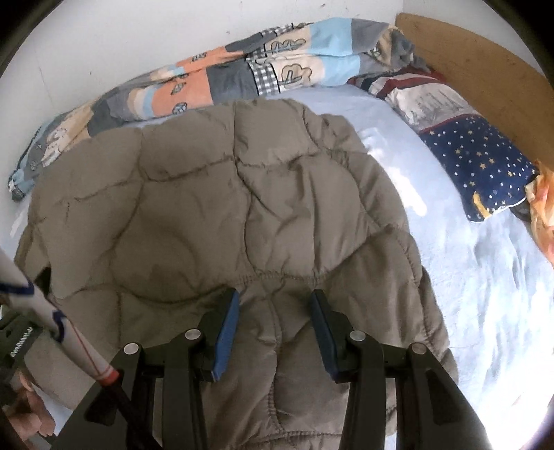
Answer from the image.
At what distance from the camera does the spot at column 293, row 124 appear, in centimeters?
I'd say 17.3 cm.
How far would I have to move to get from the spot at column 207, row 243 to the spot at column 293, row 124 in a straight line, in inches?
Somewhere around 5.2 in.
